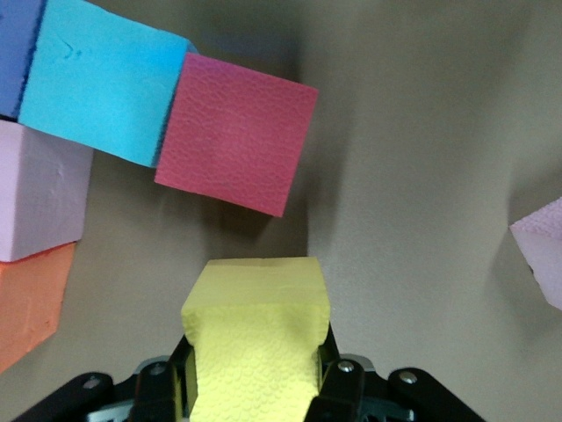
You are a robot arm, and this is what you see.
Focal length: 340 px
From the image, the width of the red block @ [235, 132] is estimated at 6.0 cm.
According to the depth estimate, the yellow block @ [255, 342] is 12.7 cm from the camera.
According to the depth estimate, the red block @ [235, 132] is 15.0 cm from the camera.
